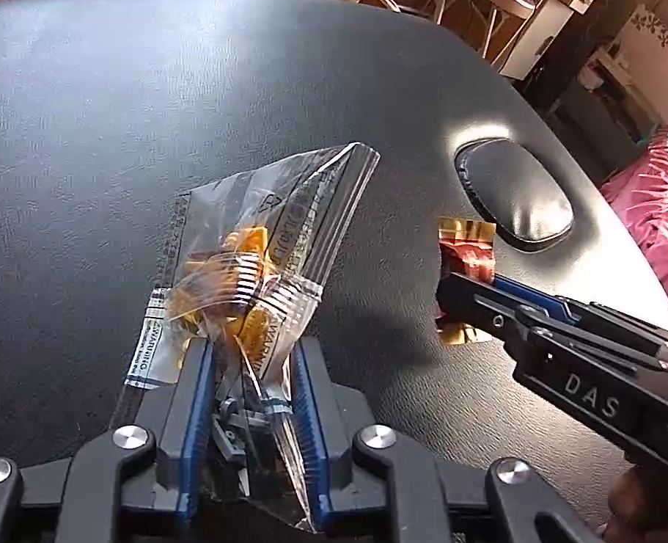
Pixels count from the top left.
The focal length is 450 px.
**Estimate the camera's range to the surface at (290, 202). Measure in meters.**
Roughly 0.142 meters from the viewpoint.

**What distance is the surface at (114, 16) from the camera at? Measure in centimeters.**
The depth is 24.9 centimeters.

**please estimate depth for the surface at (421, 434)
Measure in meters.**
The surface at (421, 434) sits about 0.195 meters away.

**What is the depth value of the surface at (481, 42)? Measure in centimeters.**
The camera is 158.6 centimeters from the surface at (481, 42).

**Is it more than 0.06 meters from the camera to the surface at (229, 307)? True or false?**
True.

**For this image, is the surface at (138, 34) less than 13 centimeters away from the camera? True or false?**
False.

